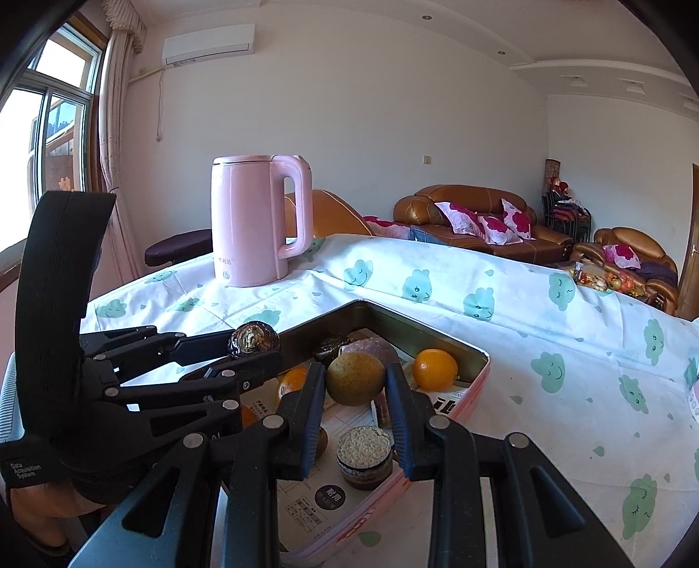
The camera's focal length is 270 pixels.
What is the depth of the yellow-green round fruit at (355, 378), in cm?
12.2
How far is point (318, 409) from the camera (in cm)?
9.4
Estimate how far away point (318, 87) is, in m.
1.774
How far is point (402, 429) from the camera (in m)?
0.078
